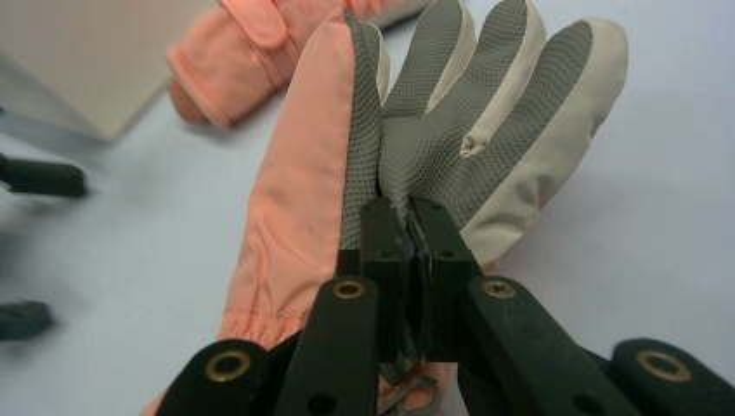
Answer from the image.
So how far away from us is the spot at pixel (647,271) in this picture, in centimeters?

13.1

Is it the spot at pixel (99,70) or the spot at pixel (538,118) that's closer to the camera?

spot at pixel (538,118)

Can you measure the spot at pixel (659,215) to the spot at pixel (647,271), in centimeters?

2.4

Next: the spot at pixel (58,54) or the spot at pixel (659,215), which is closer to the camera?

spot at pixel (659,215)

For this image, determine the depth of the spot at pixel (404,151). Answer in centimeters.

10.9

